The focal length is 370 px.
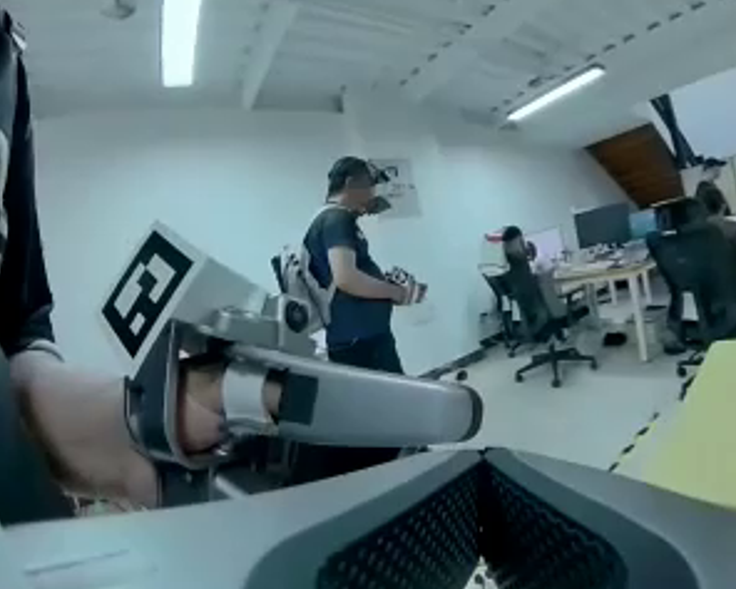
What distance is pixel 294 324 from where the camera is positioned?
0.22m

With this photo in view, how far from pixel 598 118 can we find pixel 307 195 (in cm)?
371.9

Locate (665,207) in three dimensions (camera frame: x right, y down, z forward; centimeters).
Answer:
(149.4, -44.8, 149.2)

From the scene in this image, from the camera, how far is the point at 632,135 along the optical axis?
407.4cm

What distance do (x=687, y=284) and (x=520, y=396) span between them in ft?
4.71

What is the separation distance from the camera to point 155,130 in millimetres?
2879

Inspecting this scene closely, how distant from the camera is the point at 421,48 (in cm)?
286.6

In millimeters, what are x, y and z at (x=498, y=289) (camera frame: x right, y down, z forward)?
(1265, -42, 3543)

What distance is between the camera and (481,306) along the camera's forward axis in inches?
152.32

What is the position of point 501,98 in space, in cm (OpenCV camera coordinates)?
(148.3, -237.7, 396.5)

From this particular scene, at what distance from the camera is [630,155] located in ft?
13.91

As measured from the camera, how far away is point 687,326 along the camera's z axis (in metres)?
1.53

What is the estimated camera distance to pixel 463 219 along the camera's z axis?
3.83 metres

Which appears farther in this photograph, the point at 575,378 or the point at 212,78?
the point at 212,78

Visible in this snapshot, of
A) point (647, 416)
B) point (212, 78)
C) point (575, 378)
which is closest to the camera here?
point (647, 416)

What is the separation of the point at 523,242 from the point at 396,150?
65.24 inches

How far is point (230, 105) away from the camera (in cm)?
311.2

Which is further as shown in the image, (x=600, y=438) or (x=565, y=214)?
(x=565, y=214)

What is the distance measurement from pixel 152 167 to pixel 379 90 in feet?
7.07

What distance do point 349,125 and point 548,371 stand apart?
9.386 ft

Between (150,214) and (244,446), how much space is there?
3.19 metres

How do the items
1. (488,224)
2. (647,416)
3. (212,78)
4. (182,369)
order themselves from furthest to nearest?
(488,224) > (212,78) > (647,416) > (182,369)

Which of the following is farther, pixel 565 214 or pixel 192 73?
pixel 565 214
